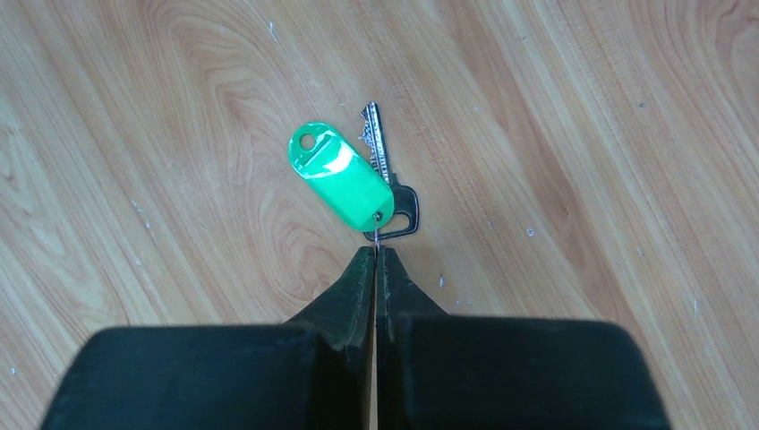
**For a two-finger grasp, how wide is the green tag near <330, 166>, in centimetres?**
roughly 2.1 cm

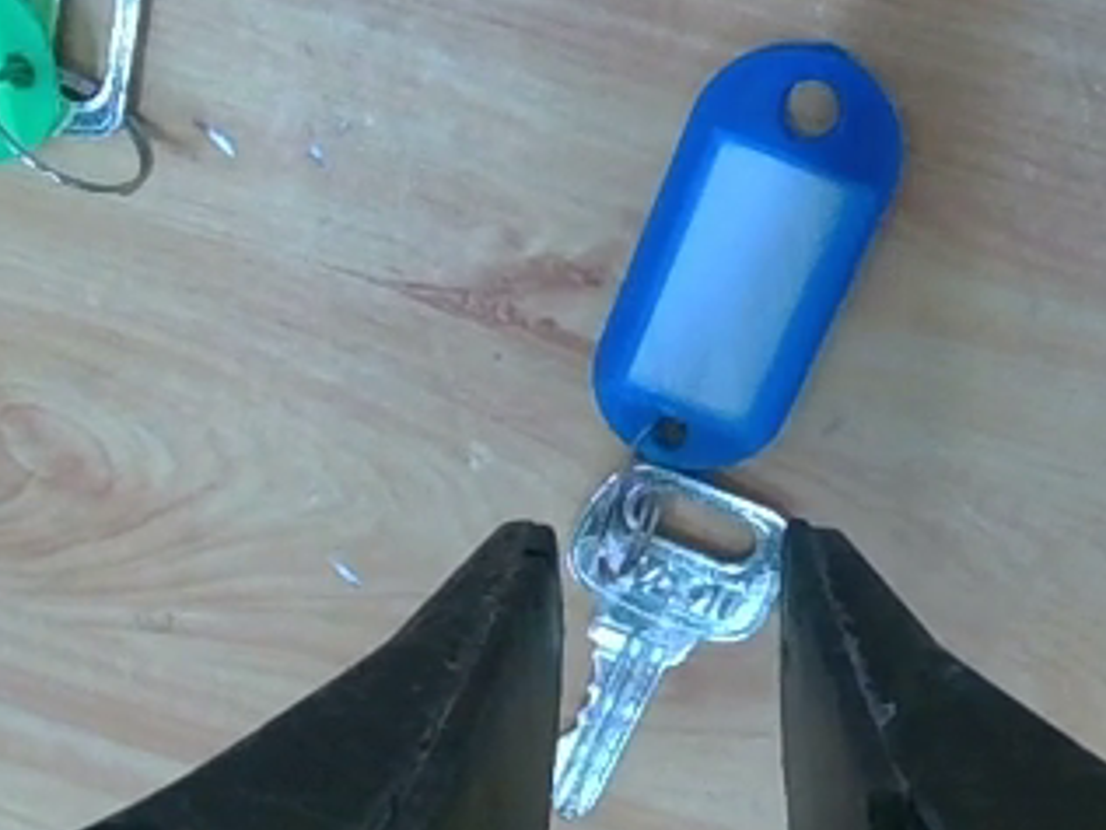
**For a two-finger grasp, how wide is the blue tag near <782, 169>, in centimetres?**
roughly 2.2 cm

